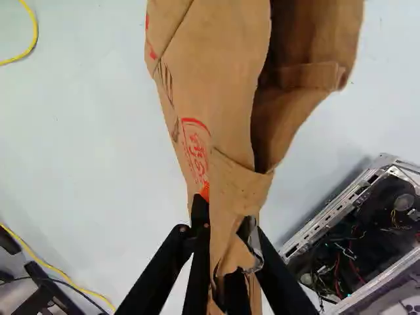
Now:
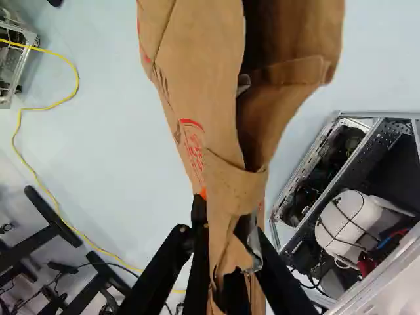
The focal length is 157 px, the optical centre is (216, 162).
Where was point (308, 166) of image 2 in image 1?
[336, 214]
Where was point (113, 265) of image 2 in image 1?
[61, 283]
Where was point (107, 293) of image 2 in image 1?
[48, 311]
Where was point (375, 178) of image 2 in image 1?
out of view
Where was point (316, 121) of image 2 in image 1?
[354, 159]
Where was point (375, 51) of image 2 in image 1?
out of view
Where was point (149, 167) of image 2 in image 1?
[122, 176]
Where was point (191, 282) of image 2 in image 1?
on the gripper
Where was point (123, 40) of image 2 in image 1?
out of view
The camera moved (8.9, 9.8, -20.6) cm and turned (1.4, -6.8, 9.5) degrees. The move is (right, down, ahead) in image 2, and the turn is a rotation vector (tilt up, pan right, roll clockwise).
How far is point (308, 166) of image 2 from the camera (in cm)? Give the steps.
Same point in image 1: (336, 214)
Lens distortion: small
With the camera's turn undone = (336, 214) rotated by (-1.4, 6.8, -9.5) degrees = (378, 200)
Parallax in x = 378 − 308 = 70 px
Pixels from centre = 378 − 216 = 162 px
Depth = (focal length × move right − pixels from centre × move ahead) ÷ parallax = (157 × 8.9 − 162 × (-20.6)) ÷ 70 = (1397.3 − (-3337.2)) ÷ 70 = 4734.5 ÷ 70 = 67.6 cm
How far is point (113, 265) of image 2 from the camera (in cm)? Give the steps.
Same point in image 1: (61, 283)
Lens distortion: too large to triangulate
Depth ≈ 118.9 cm
